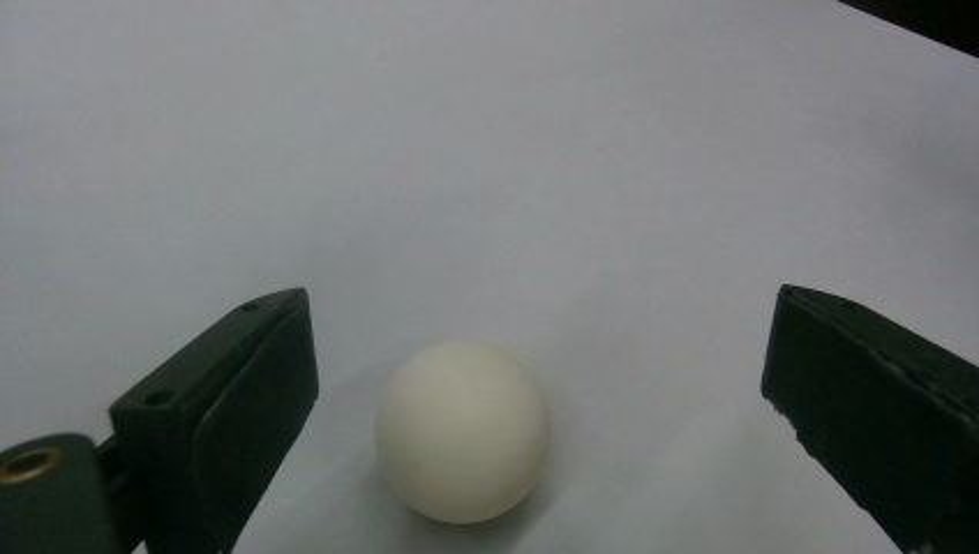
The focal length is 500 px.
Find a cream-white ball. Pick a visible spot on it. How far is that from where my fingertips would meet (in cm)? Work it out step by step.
Where the fingertips would meet: pixel (532, 310), depth ≈ 11.4 cm
Cream-white ball: pixel (462, 430), depth ≈ 10.1 cm
Ahead = object depth - fingertip depth = 10.1 - 11.4 = -1.3 cm
Right of the fingertips ≈ -1.5 cm
Down from the fingertips ≈ 2.3 cm
Distance = √(ahead² + right² + down²) = √((-1.3)² + (-1.5)² + 2.3²) = 3.0 cm
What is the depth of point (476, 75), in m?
0.257
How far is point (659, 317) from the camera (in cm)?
17.5
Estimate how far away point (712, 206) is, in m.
0.217
